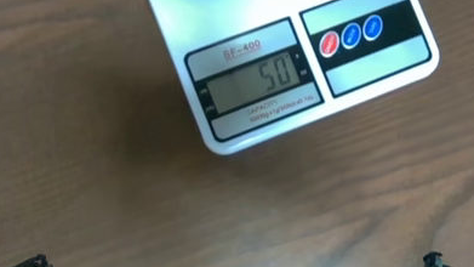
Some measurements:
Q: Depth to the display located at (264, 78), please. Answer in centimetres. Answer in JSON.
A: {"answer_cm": 22.7}
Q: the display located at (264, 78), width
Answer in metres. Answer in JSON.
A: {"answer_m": 0.020}
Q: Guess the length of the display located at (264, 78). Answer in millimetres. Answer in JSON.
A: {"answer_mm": 50}
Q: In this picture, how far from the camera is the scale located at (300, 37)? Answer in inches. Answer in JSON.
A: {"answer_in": 9.1}
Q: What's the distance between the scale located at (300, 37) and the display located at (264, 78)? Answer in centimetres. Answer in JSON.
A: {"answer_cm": 3.3}
